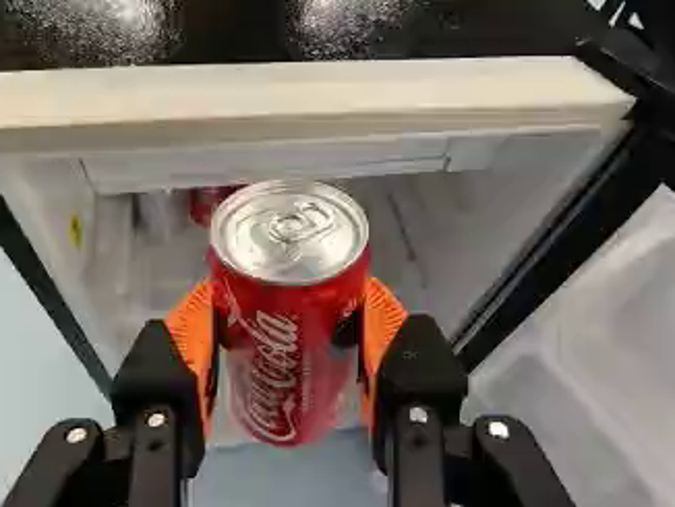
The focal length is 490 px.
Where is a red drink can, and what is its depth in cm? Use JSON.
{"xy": [290, 241], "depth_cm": 13.8}
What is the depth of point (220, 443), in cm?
87.3
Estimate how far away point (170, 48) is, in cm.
31.8
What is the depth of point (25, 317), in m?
1.011
